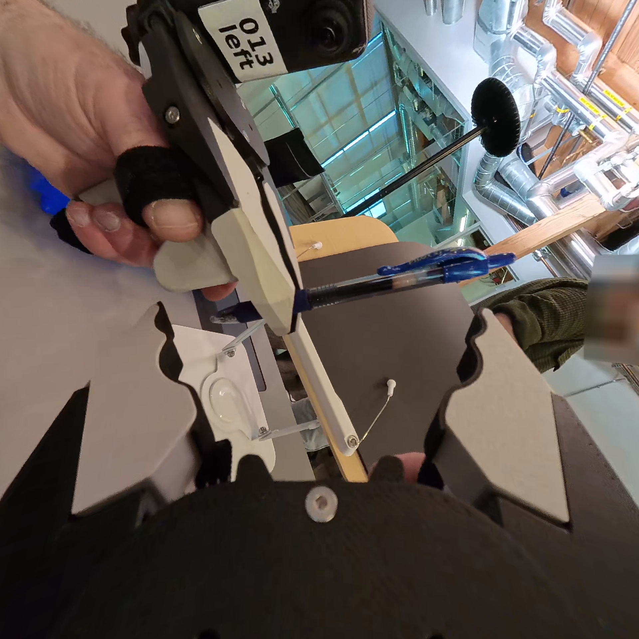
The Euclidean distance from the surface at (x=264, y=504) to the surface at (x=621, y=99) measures 351 cm.
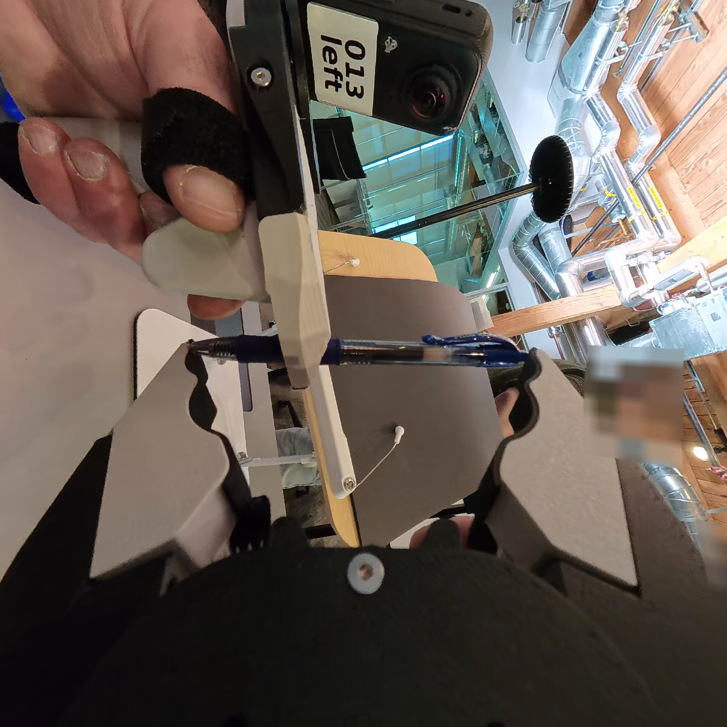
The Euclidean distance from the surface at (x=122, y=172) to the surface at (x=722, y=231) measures 284 cm.
